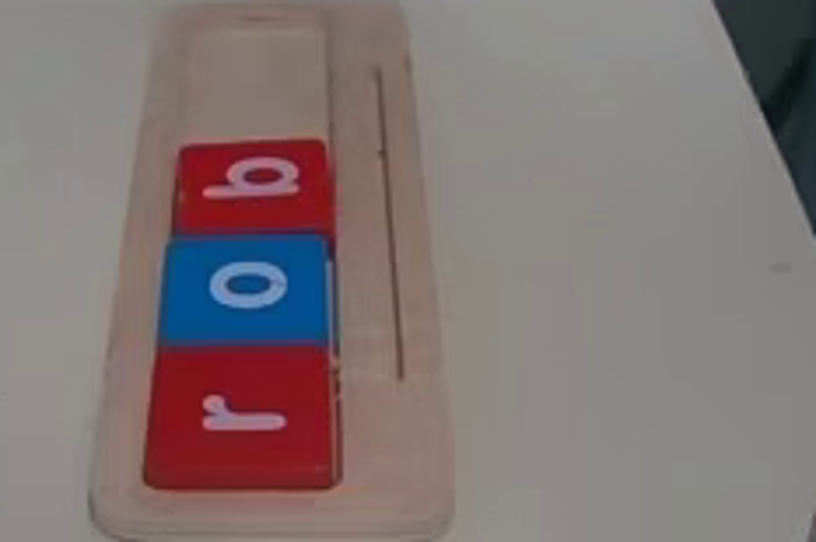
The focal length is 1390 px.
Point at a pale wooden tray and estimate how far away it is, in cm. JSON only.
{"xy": [243, 71], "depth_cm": 30.6}
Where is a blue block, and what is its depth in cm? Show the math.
Pixel: (236, 291)
Edge pixels: (162, 290), (330, 290)
Size in the image = 330 - 162 = 168 px
True size ≈ 3.0 cm
Depth = focal length × true size / size in the image = 1390 × 3.0 / 168 = 24.8 cm
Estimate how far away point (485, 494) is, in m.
0.22
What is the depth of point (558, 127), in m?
0.29
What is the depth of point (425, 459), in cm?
22.1
